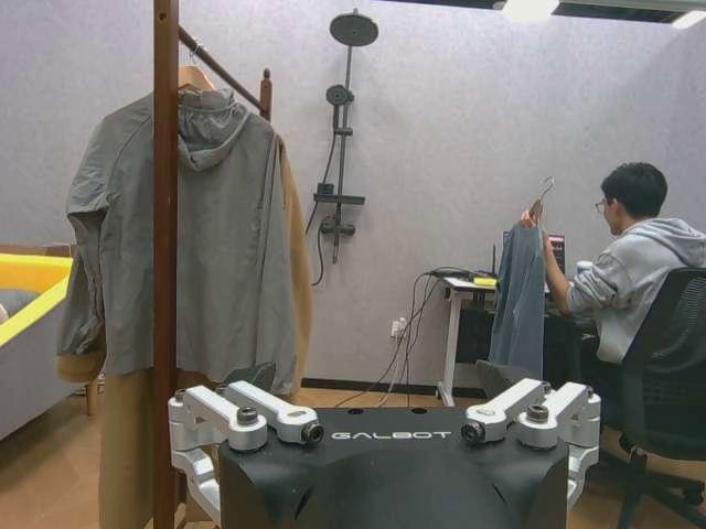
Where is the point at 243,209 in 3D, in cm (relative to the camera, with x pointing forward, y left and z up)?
(103.1, 26.5, 14.4)

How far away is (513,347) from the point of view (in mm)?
1475

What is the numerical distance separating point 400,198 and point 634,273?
1.297 meters

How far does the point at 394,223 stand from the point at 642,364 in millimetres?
1440

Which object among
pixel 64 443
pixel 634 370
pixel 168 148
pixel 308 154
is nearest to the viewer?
pixel 168 148

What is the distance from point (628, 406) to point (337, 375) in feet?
5.181

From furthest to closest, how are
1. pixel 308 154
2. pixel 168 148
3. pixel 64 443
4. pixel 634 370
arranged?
pixel 308 154 → pixel 64 443 → pixel 634 370 → pixel 168 148

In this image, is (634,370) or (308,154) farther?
(308,154)

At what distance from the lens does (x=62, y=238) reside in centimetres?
247.2

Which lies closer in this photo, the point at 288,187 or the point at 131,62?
the point at 288,187

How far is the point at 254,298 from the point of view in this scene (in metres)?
1.034

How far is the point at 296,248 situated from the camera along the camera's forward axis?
1.131 metres

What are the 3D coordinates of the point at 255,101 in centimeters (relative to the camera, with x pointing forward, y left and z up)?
(148.9, 34.3, 58.0)

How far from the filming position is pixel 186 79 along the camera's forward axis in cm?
101.9

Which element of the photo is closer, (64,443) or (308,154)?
(64,443)

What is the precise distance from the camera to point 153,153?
40.59 inches

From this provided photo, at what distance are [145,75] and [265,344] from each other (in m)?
2.073

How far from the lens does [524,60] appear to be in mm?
2379

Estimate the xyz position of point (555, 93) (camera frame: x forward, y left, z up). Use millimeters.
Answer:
(2403, -1113, 988)

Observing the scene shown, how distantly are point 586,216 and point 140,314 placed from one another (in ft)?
7.798

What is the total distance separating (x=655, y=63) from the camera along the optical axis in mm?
2388

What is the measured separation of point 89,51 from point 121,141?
1.840 m

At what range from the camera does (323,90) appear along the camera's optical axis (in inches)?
94.10
